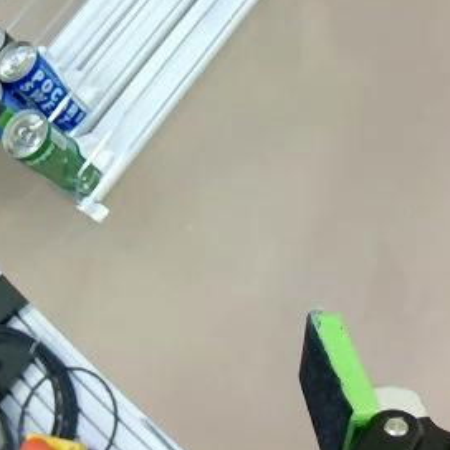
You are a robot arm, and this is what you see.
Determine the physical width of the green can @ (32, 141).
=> 4.5 cm
